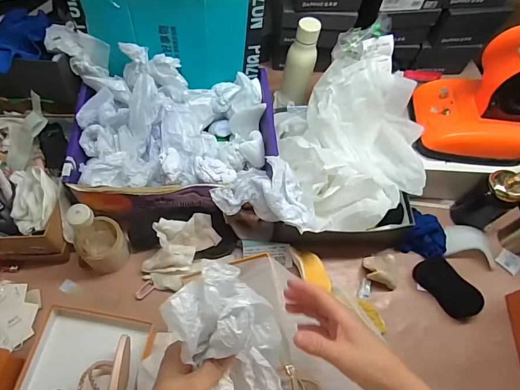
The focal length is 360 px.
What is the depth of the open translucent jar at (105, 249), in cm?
69.6
